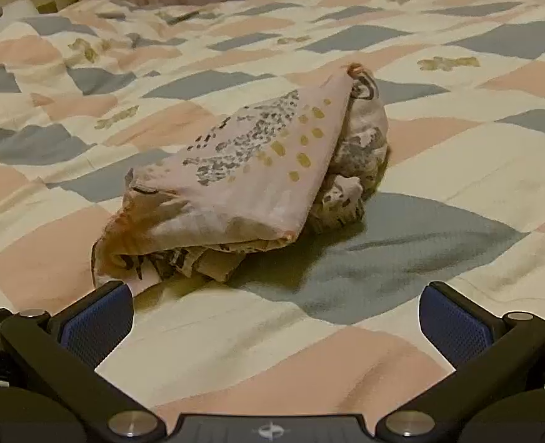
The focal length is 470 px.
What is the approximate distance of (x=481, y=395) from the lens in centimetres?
6.5

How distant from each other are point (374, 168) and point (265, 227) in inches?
4.27

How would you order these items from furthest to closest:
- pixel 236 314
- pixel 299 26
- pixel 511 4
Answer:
1. pixel 299 26
2. pixel 511 4
3. pixel 236 314

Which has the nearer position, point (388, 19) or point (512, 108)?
point (512, 108)

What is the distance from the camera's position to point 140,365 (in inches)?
10.69

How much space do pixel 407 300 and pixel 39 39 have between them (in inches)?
37.03

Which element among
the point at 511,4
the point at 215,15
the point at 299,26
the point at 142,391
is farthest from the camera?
the point at 215,15

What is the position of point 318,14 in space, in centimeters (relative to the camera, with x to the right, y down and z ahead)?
(10.6, -47.7, 100.4)

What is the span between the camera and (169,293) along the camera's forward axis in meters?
0.34

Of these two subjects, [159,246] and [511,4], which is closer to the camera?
[159,246]

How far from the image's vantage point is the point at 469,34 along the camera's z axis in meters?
0.63

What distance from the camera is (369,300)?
28.1cm

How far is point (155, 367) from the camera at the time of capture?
0.27 metres

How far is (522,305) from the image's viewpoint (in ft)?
0.81

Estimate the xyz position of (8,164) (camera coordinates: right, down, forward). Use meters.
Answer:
(-0.384, -0.076, 0.599)

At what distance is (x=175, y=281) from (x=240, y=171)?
9.7 cm

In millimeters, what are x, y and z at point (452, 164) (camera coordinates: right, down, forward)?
(143, -44, 351)

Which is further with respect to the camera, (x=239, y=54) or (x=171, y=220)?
(x=239, y=54)

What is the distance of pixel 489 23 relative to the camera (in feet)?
2.12

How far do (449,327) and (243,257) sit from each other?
0.23m

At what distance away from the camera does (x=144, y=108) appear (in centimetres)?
66.0

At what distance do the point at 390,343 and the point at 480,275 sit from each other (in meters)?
0.08

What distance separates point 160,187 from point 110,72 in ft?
2.27
